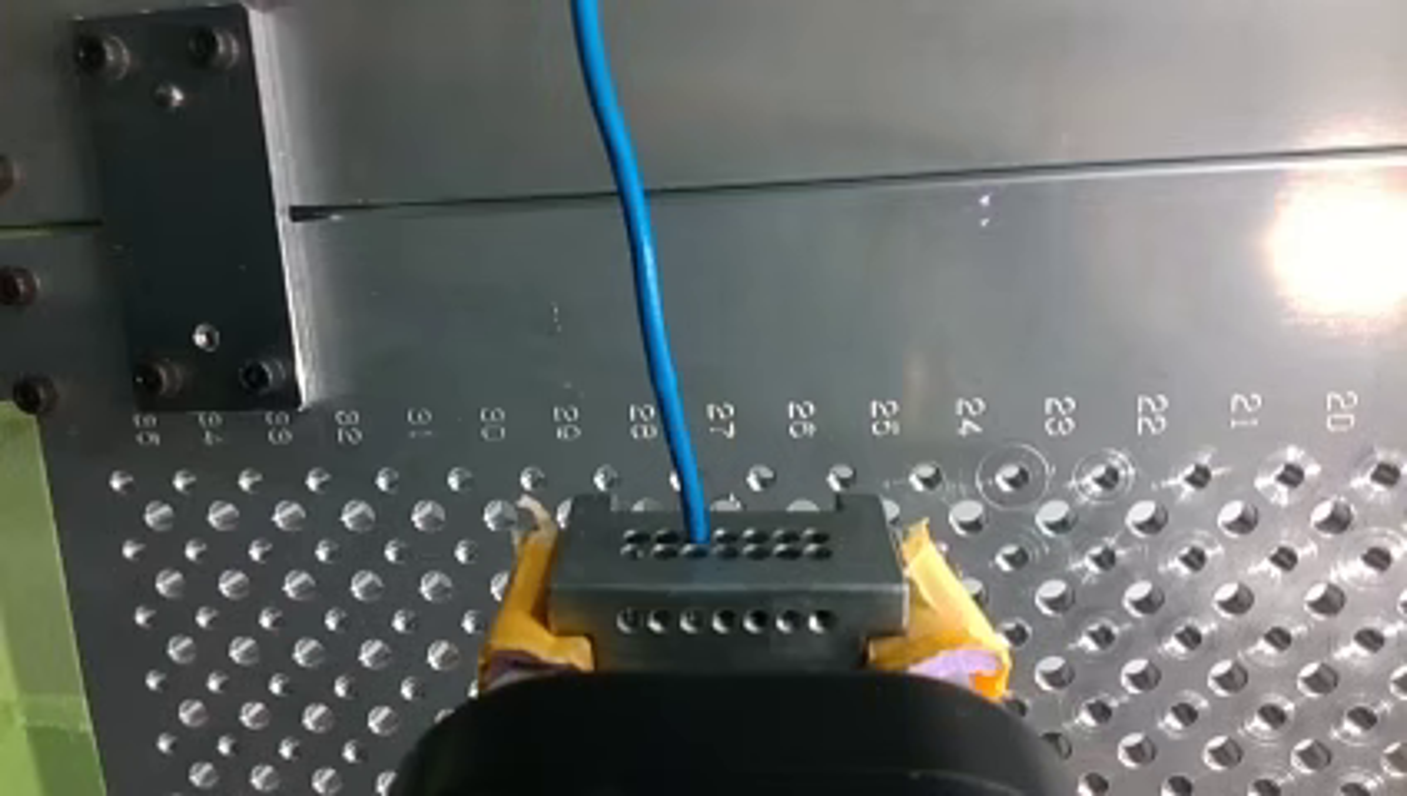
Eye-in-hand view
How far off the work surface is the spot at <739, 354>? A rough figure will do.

Roughly 0 cm.

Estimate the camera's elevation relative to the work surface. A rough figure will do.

Roughly 24 cm.

